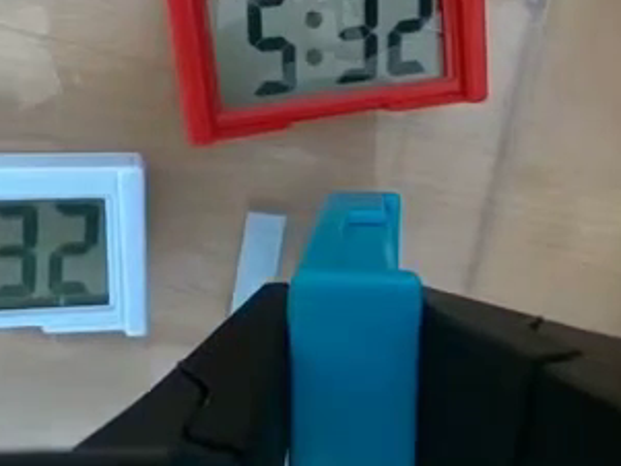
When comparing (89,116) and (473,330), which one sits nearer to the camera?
(473,330)

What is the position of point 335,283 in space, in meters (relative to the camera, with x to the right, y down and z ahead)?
(0.003, 0.006, 0.082)

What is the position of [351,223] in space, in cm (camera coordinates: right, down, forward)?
(0.7, -0.2, 11.4)

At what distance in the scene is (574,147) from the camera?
0.17m

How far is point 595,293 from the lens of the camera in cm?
18.3

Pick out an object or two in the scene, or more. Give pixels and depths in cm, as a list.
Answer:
- red clock [324, 31]: 13.0 cm
- plain blue block [351, 357]: 8.4 cm

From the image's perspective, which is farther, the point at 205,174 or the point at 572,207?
the point at 572,207

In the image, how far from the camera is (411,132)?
0.16m

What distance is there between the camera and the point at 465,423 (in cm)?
7.3

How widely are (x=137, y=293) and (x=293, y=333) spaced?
59 mm

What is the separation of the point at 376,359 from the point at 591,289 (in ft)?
0.39

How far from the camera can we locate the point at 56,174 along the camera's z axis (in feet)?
0.41

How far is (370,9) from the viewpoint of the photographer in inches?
5.12

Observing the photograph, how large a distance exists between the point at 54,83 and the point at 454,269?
103 millimetres

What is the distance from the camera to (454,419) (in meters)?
0.08

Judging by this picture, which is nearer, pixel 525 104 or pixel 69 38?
pixel 69 38

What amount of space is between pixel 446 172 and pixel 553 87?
3.3cm

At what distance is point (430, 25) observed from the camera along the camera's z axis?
13.4cm
